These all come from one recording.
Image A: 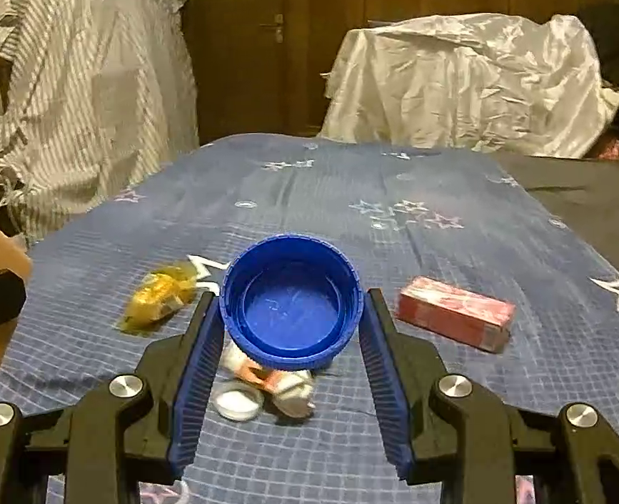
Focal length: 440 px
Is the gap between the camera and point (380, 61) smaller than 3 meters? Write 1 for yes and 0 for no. 1
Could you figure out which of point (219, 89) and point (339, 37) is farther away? Point (219, 89) is further away.
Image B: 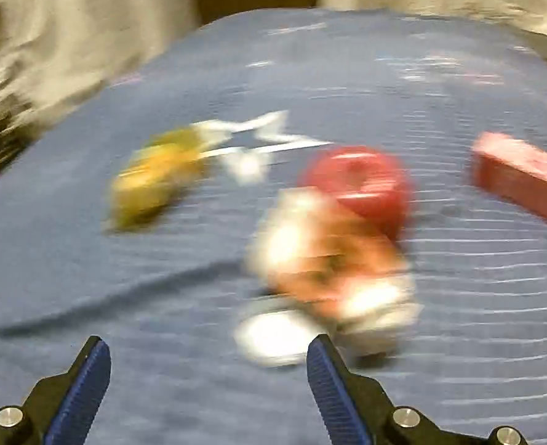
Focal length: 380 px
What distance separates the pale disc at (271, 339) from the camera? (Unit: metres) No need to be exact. That's 0.2 meters.
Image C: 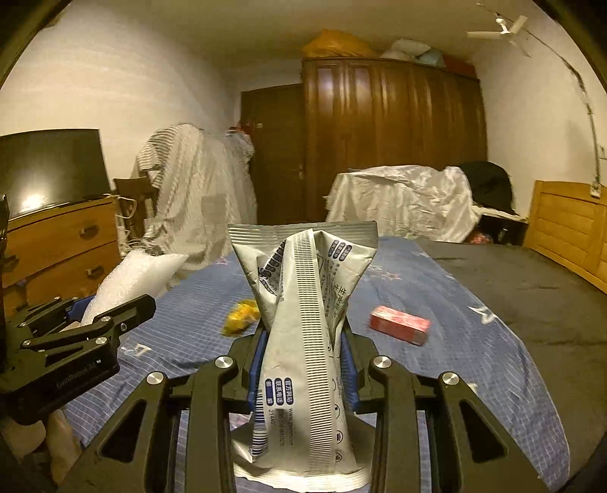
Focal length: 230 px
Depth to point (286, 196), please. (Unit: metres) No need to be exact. 2.7 meters from the camera.
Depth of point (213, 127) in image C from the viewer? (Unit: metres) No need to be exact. Close to 2.1 meters.
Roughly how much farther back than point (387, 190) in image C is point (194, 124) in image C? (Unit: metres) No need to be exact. Close to 0.3 meters.
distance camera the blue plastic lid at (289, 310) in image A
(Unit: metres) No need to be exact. 0.1 meters, roughly.
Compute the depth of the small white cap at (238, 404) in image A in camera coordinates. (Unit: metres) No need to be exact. I'd say 0.3 meters.
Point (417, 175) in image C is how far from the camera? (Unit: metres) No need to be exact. It's 1.6 meters away.
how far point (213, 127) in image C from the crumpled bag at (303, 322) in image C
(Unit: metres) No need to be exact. About 2.6 meters, straight-line.
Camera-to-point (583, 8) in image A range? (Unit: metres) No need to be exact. That's 1.6 meters.
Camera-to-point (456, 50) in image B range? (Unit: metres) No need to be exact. Estimated at 0.7 meters.
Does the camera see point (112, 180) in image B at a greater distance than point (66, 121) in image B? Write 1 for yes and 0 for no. 0
